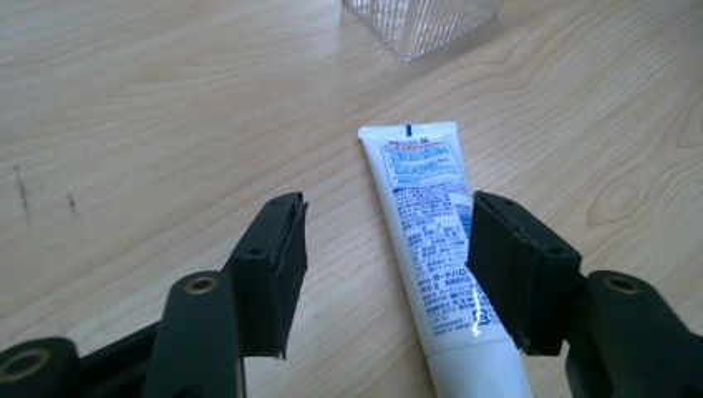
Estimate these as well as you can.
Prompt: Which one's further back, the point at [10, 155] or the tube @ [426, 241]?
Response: The point at [10, 155]

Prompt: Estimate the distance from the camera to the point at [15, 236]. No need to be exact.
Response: About 19 cm

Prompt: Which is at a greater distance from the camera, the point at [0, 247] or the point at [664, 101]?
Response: The point at [664, 101]

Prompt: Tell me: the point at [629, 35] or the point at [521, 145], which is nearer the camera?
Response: The point at [521, 145]

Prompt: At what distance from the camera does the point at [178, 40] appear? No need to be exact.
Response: About 25 cm

